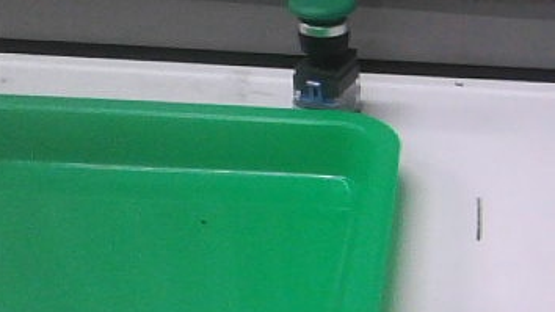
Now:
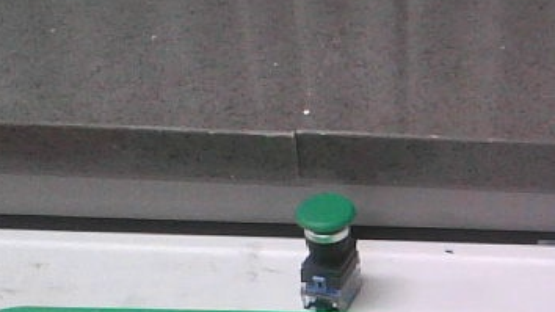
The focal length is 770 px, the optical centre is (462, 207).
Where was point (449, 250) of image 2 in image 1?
[458, 83]
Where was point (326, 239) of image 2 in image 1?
[322, 31]
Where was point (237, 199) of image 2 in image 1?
[225, 20]
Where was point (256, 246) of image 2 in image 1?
[244, 73]
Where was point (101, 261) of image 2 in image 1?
[72, 78]
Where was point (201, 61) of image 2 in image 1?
out of view
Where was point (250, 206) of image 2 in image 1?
[238, 29]
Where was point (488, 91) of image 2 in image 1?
out of view
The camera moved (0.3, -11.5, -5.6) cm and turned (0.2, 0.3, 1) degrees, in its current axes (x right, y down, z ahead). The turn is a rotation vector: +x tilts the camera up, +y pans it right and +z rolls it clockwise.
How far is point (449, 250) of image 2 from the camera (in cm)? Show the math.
In image 1: (458, 83)
Lens distortion: small
Corrected for the turn = (458, 83) rotated by (-0.2, -0.3, -1) degrees = (452, 86)
Shift in y = 86 - 250 = -164 px
Pixels from centre = 86 - 207 = -121 px
Depth = (focal length · move down - pixels from centre · move ahead) / shift = (770 · (-11.5) - (-121) · (-5.6)) / (-164) = (-8855 - 677.6) / (-164) = -9532.6 / (-164) = 58.1 cm
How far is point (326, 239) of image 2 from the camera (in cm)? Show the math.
In image 1: (322, 31)
Lens distortion: small
Corrected for the turn = (322, 31) rotated by (-0.2, -0.3, -1) degrees = (315, 36)
Shift in y = 36 - 239 = -203 px
Pixels from centre = 36 - 207 = -171 px
Depth = (focal length · move down - pixels from centre · move ahead) / shift = (770 · (-11.5) - (-171) · (-5.6)) / (-203) = (-8855 - 957.6) / (-203) = -9812.6 / (-203) = 48.3 cm
